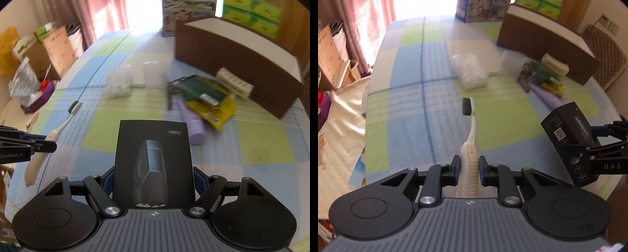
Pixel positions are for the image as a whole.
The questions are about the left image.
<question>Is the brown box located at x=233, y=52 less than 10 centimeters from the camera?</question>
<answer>nope</answer>
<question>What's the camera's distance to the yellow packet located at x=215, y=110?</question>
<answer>About 25.1 centimeters.</answer>
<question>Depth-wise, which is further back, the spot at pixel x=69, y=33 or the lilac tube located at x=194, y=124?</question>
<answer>It would be the spot at pixel x=69, y=33.</answer>
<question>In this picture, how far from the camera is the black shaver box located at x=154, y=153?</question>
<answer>That's 11.0 centimeters.</answer>
